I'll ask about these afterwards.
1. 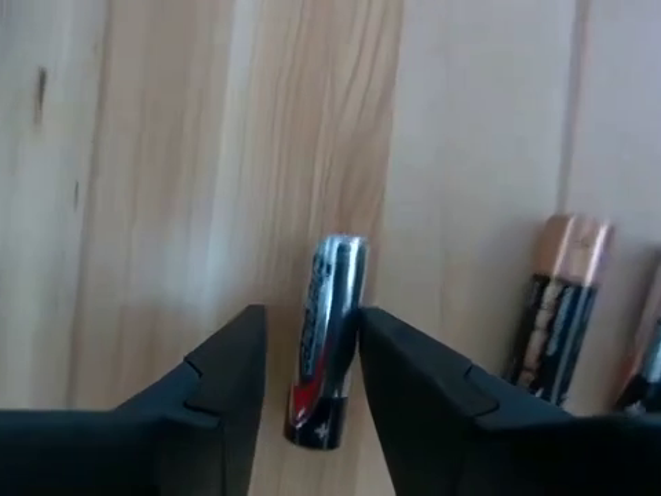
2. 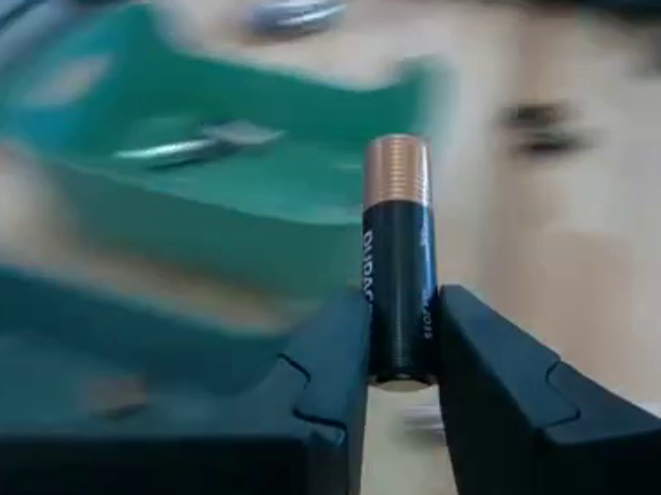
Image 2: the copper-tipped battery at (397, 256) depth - 100mm.
